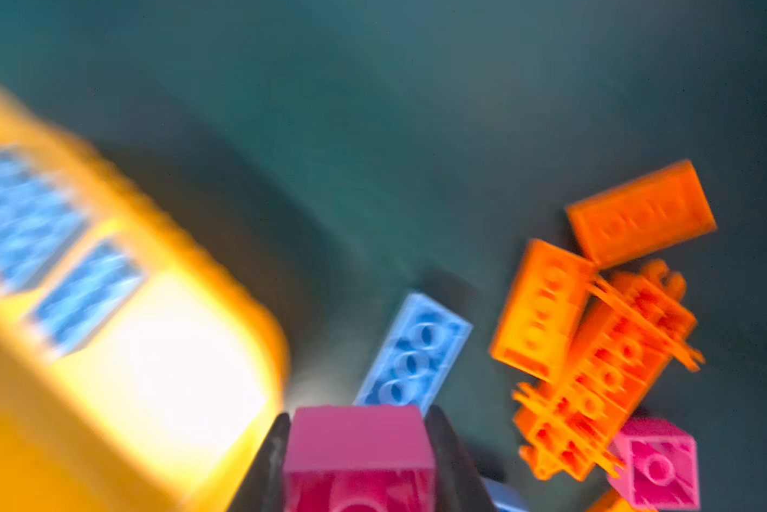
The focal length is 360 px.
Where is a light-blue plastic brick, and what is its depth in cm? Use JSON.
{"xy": [514, 511], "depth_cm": 19.2}
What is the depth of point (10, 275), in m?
0.212
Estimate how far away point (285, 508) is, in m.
0.070
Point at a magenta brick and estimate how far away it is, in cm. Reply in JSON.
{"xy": [359, 472], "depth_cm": 7.2}
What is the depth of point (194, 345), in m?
0.224
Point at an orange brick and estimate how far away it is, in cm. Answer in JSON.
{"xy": [651, 212], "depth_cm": 20.0}
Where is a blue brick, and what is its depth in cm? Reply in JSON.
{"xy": [428, 334], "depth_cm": 19.9}
